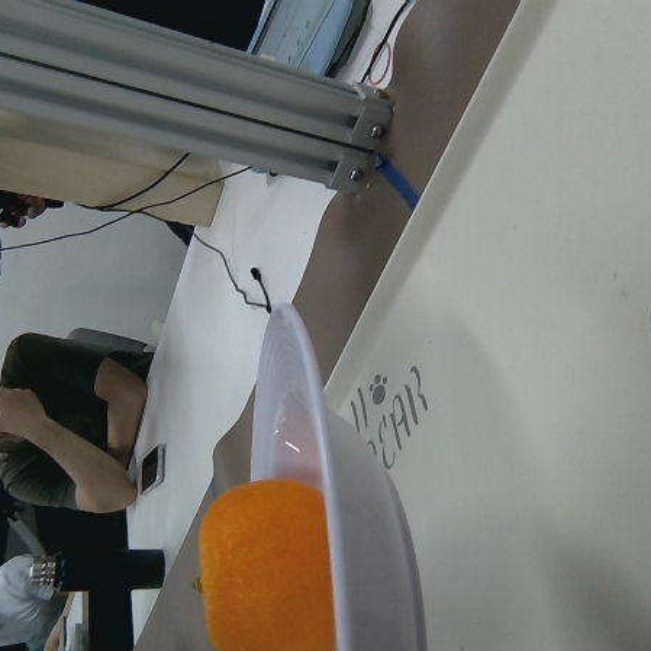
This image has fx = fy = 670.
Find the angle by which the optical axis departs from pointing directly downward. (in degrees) 63 degrees
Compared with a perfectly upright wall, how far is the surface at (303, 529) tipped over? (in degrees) 6 degrees
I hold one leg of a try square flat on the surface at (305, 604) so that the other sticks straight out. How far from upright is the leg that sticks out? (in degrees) 81 degrees
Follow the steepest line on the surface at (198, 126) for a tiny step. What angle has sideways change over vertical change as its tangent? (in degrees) 2 degrees
